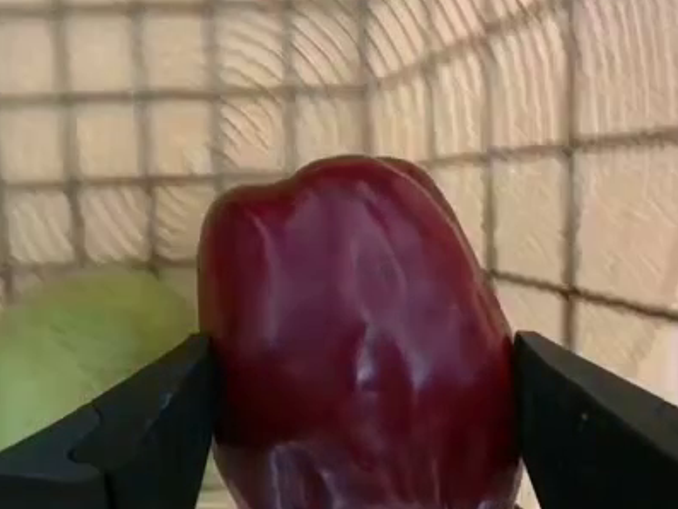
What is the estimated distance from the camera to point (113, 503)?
0.193ft

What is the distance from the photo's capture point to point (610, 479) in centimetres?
7.2

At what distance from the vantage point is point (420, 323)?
0.093 m

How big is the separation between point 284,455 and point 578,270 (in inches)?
6.31

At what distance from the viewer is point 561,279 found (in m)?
0.215

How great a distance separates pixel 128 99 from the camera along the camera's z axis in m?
0.185

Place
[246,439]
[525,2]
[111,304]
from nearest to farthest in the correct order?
[246,439], [111,304], [525,2]

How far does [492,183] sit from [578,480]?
0.142m

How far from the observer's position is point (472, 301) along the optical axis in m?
0.098

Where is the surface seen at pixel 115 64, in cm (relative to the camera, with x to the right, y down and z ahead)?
(-7.6, -6.4, 18.3)

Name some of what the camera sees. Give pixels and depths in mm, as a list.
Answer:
- dark red apple [357,356]: 91 mm

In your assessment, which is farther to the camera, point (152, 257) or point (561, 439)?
point (152, 257)

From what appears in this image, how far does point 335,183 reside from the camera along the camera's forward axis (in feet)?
0.326

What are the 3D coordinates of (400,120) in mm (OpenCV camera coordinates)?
(21, -47, 200)

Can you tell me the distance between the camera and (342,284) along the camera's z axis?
3.68 inches

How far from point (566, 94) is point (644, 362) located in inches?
4.29

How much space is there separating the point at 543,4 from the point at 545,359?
15.8cm

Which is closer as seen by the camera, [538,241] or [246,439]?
[246,439]
